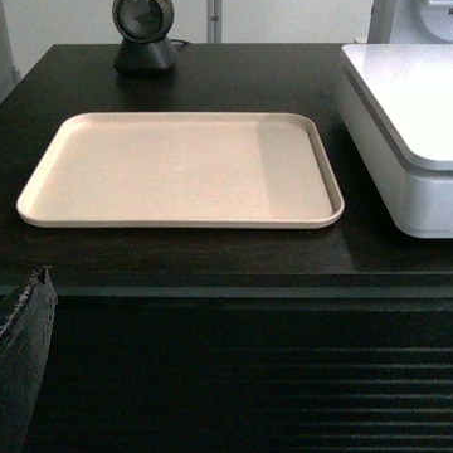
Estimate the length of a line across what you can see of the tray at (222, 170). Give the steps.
Real size ~ 30.1 cm
Edges: (34, 170), (332, 170)
Size in the image = 332 - 34 = 298 px
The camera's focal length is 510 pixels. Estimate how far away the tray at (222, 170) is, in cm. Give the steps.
Distance = focal length * real size / size in the image = 510 * 30.1 / 298 = 51.5 cm
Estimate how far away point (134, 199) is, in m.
0.487
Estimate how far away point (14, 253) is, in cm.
42.3
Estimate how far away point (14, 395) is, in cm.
7.1
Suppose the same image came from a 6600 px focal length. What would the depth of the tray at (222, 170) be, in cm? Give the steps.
Distance = focal length * real size / size in the image = 6600 * 30.1 / 298 = 666.6 cm
